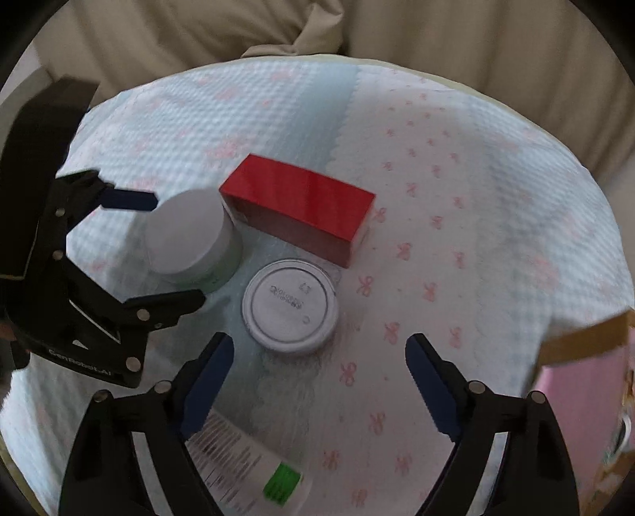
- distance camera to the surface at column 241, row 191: 158 mm
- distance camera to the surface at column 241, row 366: 147 mm
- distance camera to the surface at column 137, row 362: 84 mm
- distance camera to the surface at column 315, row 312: 127 mm
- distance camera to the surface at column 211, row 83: 315 mm
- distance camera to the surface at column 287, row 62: 326 mm
